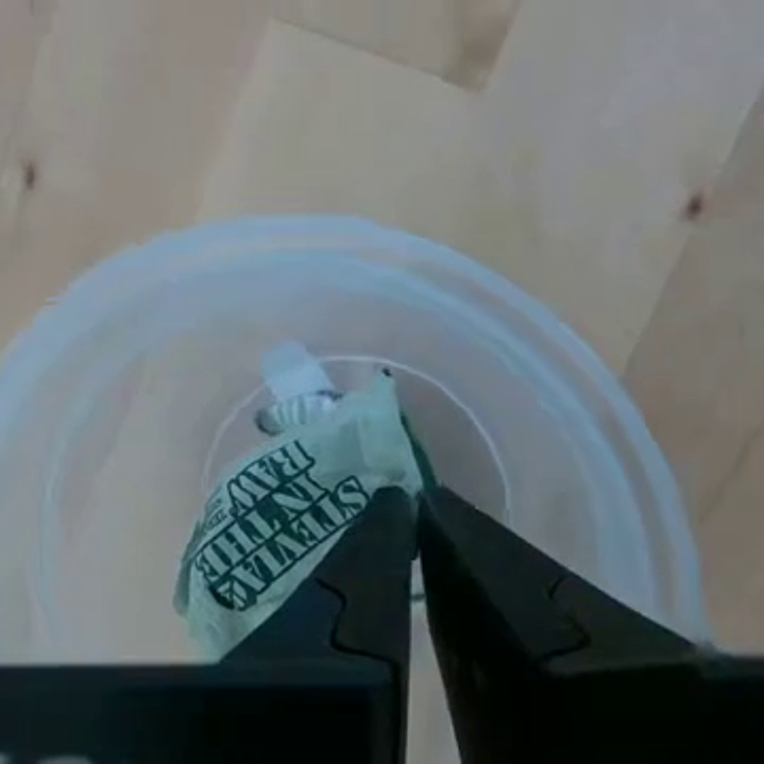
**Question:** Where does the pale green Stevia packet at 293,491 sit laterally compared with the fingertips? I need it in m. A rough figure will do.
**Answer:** left by 0.02

